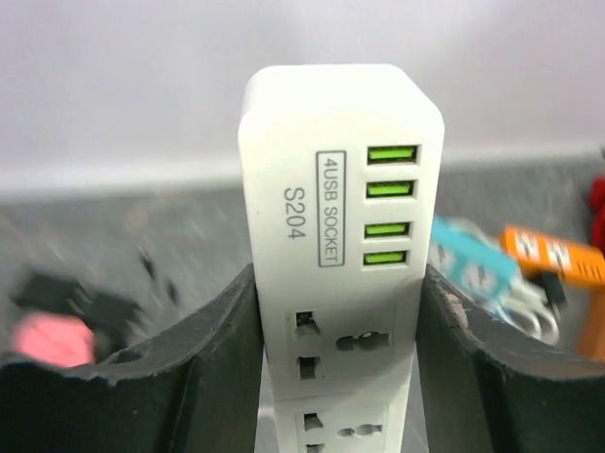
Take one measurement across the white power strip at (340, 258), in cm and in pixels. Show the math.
Physical span ≈ 4.7 cm
Edges: (253, 258), (425, 258)
Span in the image = 425 - 253 = 172 px
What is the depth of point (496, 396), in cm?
6.3
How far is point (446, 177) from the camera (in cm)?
66.0
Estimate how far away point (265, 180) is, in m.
0.097
